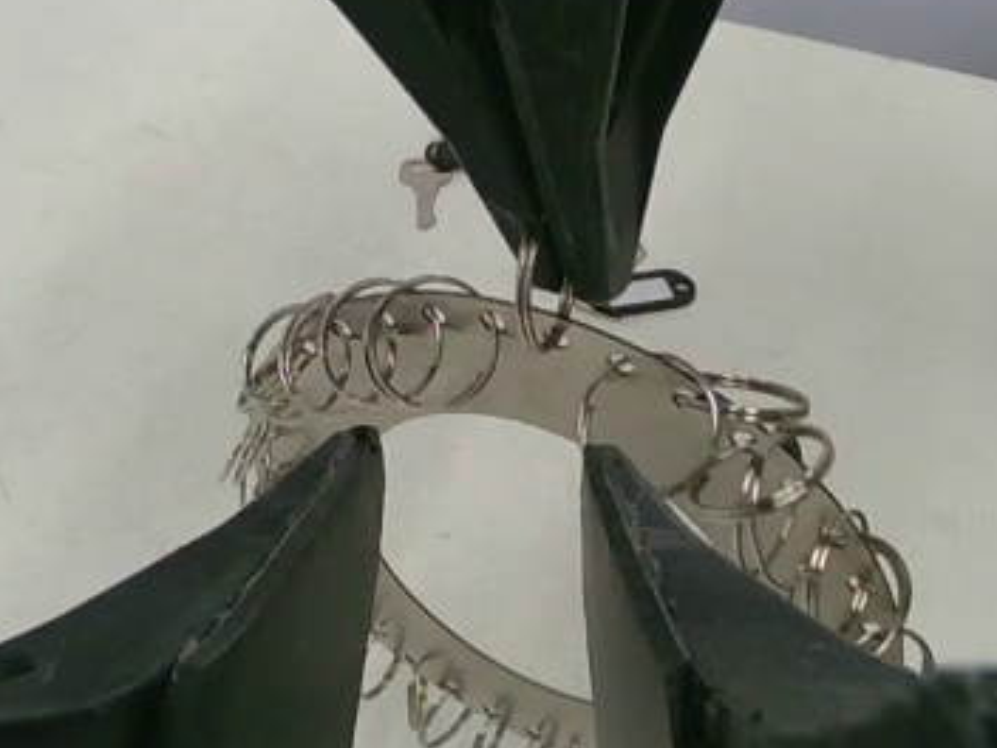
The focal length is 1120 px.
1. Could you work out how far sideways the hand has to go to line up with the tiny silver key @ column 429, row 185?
3.9 cm left.
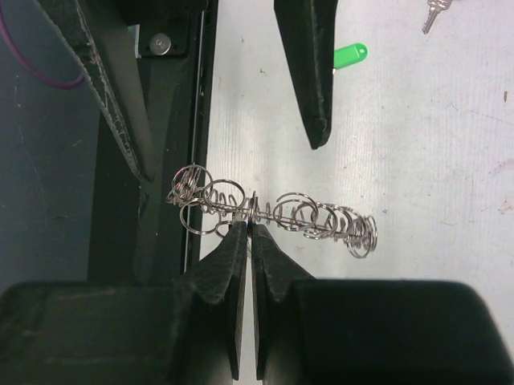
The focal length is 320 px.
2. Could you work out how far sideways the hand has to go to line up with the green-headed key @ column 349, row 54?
11.7 cm right.
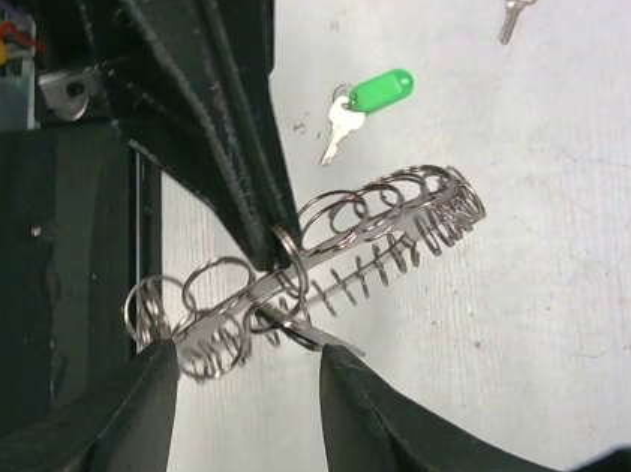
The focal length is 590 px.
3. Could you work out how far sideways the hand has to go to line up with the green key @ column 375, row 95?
8.7 cm right.
